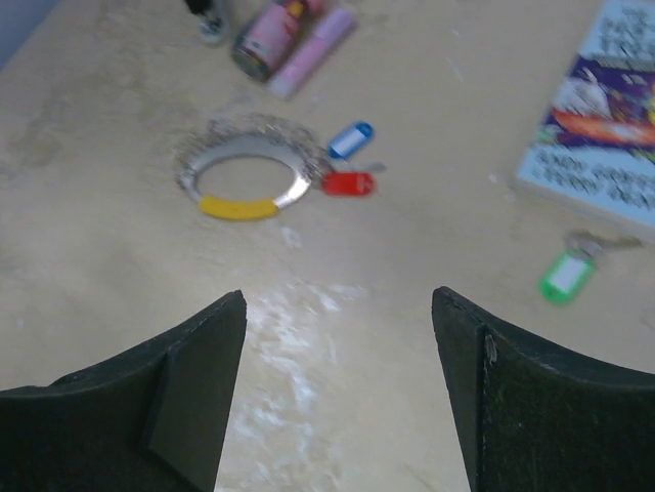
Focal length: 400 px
end effector advance needed to reach the blue-tagged key located at (360, 132) ... 24.1cm
fingertip-to-pink tube distance ... 35.5cm
the blue-tagged key located at (360, 132) lateral side vs the fingertips ... right
